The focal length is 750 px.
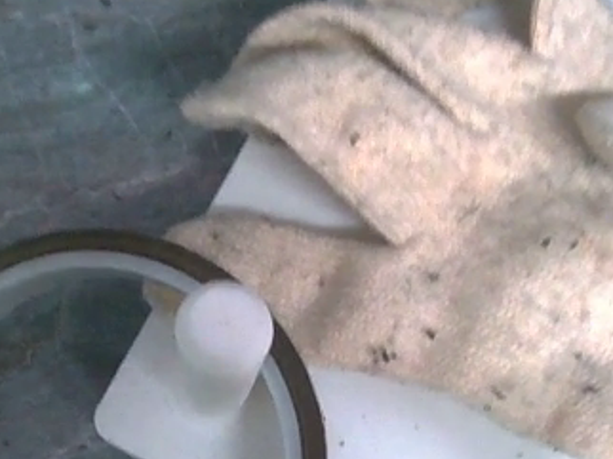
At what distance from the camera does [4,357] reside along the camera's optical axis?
0.168 metres

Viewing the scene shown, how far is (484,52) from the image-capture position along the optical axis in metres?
0.178

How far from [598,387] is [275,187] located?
83 millimetres

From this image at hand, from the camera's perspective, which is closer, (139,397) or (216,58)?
(139,397)

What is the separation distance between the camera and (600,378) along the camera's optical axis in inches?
6.22

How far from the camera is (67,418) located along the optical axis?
16.5cm

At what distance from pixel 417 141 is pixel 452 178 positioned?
0.011 meters

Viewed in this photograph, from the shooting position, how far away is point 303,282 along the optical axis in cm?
16.3

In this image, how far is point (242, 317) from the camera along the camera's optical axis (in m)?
0.113

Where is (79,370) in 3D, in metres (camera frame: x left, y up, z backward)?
(0.053, -0.033, -0.169)

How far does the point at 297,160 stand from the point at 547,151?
57mm

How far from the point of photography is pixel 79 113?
0.630ft

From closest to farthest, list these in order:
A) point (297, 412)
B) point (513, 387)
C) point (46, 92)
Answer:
point (297, 412) → point (513, 387) → point (46, 92)

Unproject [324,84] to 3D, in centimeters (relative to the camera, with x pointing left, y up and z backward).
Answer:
(-0.4, 3.0, -16.2)

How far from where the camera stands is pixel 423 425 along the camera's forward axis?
16.0 cm

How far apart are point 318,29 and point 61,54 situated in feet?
0.234

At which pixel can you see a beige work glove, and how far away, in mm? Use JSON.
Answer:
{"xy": [560, 214], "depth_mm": 167}

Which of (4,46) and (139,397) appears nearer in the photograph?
(139,397)
